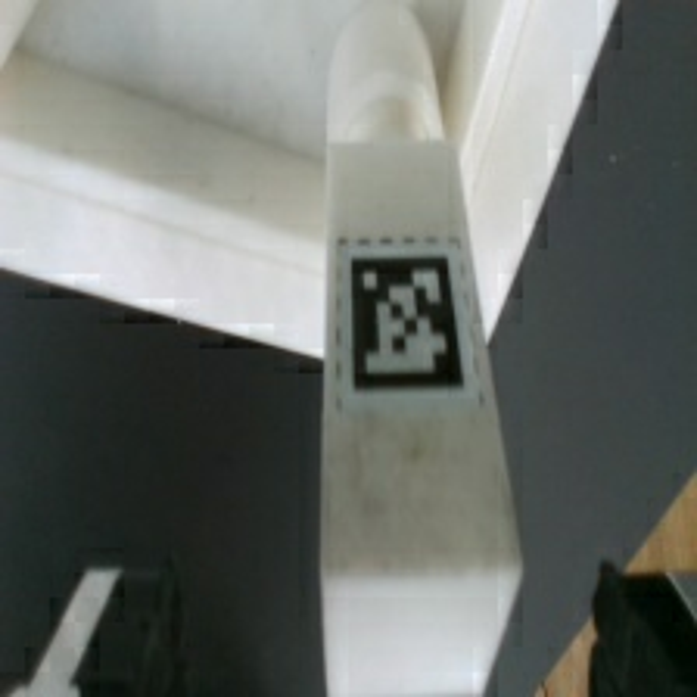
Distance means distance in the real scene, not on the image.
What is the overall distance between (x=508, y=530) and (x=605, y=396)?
173mm

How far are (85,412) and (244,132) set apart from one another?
0.113 m

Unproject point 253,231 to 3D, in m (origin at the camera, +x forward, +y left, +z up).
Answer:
(0.146, 0.030, 0.019)

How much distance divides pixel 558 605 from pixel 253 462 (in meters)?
0.193

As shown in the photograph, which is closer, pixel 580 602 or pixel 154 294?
pixel 154 294

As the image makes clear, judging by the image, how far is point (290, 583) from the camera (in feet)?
0.916

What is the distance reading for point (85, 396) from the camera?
0.212m

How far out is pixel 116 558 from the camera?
26.4cm

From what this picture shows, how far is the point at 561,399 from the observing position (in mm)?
223

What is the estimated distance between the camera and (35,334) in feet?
0.644

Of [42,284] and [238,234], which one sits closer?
[238,234]

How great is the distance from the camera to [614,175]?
0.574 ft

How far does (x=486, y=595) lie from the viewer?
7.5cm

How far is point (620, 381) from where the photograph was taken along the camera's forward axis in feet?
0.719

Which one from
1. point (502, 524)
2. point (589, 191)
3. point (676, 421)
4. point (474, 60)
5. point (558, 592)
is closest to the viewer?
point (502, 524)

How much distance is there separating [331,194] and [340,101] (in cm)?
2.9

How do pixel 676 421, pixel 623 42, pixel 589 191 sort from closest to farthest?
pixel 623 42 → pixel 589 191 → pixel 676 421

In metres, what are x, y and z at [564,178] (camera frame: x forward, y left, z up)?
(0.174, -0.075, 0.033)

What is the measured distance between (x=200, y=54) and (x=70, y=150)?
0.040 metres

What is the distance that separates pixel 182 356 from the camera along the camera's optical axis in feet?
0.668

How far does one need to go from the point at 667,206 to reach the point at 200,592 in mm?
250

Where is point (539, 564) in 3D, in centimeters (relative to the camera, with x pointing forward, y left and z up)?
(28.0, -10.6, -7.1)
